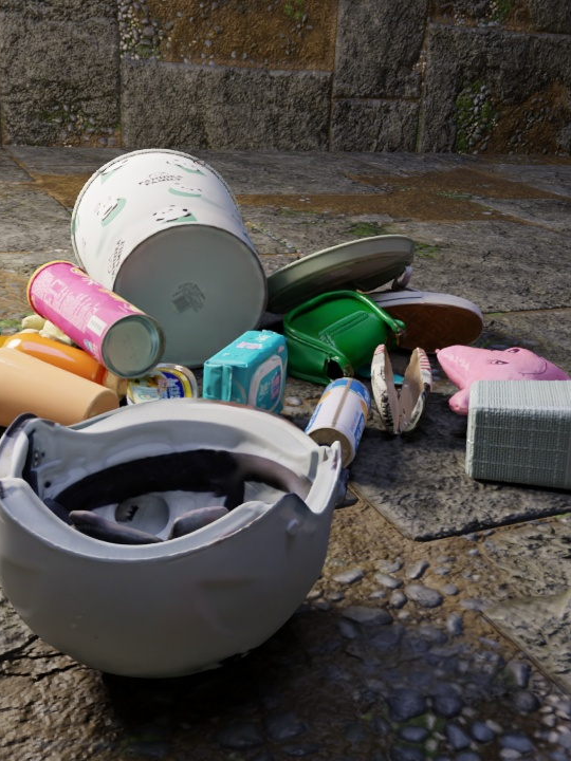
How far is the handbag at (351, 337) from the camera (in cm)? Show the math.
Opposite edges: (284, 331), (404, 331)
Real size across the view: about 14.5 cm
Size in the image = 404 - 284 = 120 px
Focal length: about 970 px
Distance from the camera = focal length * real size / size in the image = 970 * 14.5 / 120 = 117.2 cm
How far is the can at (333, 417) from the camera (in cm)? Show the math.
Opposite edges: (353, 378), (324, 445)
Real size across the view: about 7.3 cm
Size in the image = sqrt((353 - 324)^2 + (445 - 378)^2) = 73 px
Distance from the camera = focal length * real size / size in the image = 970 * 7.3 / 73 = 97.0 cm
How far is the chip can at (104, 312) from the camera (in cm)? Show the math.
Opposite edges: (36, 269), (157, 365)
Real size across the view: about 16.4 cm
Size in the image = sqrt((157 - 36)^2 + (365 - 269)^2) = 154 px
Distance from the camera = focal length * real size / size in the image = 970 * 16.4 / 154 = 103.3 cm
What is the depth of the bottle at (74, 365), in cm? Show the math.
Opposite edges: (13, 334), (126, 386)
Real size across the view: about 13.4 cm
Size in the image = sqrt((126 - 13)^2 + (386 - 334)^2) = 124 px
Distance from the camera = focal length * real size / size in the image = 970 * 13.4 / 124 = 104.8 cm
